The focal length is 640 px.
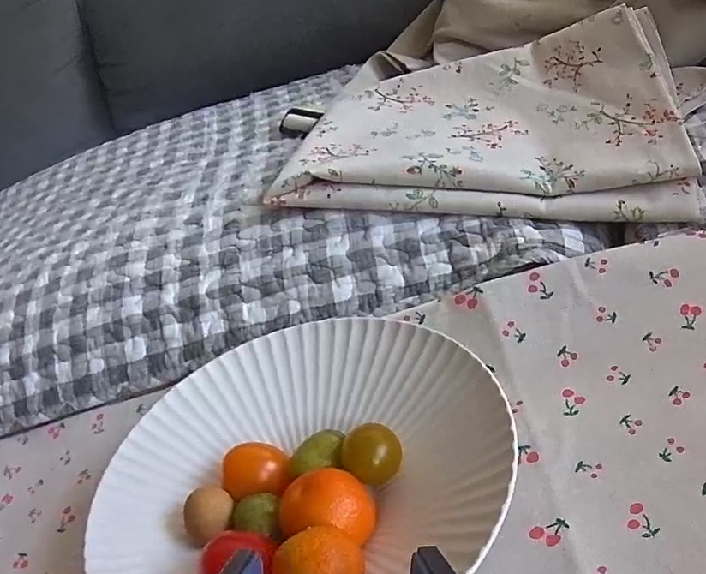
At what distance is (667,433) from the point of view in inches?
11.00

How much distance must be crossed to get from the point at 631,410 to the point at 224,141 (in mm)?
549

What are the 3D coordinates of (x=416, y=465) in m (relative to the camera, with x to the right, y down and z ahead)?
(0.030, 0.084, 0.293)

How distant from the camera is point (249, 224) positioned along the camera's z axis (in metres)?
0.475

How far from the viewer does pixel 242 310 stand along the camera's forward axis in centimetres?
42.5

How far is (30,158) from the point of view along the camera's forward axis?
890mm

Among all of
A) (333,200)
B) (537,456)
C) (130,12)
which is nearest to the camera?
(537,456)

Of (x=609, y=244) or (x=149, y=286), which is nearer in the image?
(x=609, y=244)

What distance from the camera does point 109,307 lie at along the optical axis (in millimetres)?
455

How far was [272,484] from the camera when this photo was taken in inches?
11.93

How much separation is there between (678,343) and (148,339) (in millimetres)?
344

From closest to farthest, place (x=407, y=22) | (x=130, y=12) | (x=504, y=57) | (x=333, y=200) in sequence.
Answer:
(x=333, y=200) < (x=504, y=57) < (x=407, y=22) < (x=130, y=12)

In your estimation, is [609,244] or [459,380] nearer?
[459,380]

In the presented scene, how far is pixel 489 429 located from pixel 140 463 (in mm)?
189

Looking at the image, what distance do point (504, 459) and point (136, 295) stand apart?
0.309 meters

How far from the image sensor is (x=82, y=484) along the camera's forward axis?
0.378 metres

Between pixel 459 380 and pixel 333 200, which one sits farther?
pixel 333 200

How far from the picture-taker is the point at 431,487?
276 millimetres

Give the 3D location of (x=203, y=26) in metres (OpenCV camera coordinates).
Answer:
(-0.198, -0.363, 0.812)

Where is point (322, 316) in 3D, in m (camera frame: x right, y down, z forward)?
(-0.020, 0.019, 0.414)

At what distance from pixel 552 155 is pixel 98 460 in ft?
1.260

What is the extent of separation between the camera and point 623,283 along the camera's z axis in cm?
35.3

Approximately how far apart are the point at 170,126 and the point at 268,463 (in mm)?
631
